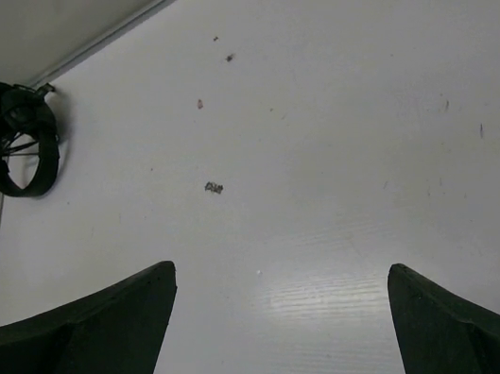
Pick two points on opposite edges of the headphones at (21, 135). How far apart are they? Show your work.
Actual size ≈ 18.5 cm
Opposite edges: (21, 86), (21, 196)
Apparent size = 196 - 86 = 110 px
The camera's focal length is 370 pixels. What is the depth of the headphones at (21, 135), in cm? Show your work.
Distance = focal length · actual size / apparent size = 370 · 18.5 / 110 = 62.2 cm
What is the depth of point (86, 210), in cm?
56.6
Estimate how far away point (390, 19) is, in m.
0.356
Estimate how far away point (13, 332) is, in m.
0.077
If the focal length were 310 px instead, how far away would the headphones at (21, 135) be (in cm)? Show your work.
Distance = focal length · actual size / apparent size = 310 · 18.5 / 110 = 52.1 cm
